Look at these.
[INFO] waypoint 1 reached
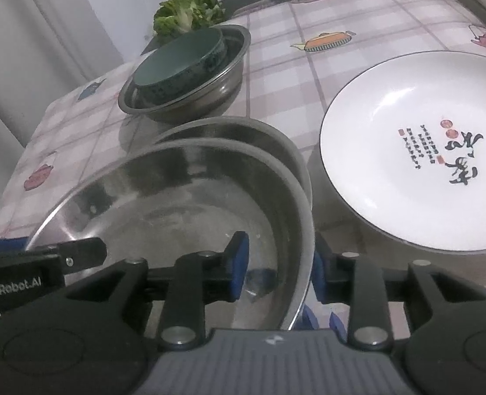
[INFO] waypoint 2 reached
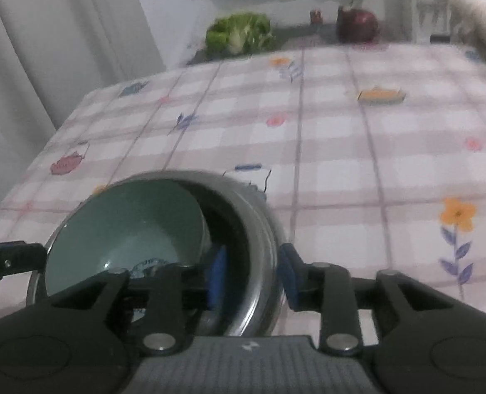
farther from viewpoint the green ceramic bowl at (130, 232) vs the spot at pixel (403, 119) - The spot at pixel (403, 119)
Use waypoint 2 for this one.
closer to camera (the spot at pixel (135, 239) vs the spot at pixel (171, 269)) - The spot at pixel (171, 269)
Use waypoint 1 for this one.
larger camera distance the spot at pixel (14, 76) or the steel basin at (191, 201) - The spot at pixel (14, 76)
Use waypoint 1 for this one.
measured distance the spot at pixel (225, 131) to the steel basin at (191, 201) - 3 inches
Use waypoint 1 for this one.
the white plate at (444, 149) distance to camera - 8 inches
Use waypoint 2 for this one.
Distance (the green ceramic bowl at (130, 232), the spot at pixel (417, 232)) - 8 inches
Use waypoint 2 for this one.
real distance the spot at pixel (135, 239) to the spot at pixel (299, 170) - 6 inches
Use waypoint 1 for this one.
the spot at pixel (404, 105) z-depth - 9 inches
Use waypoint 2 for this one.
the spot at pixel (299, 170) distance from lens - 11 inches
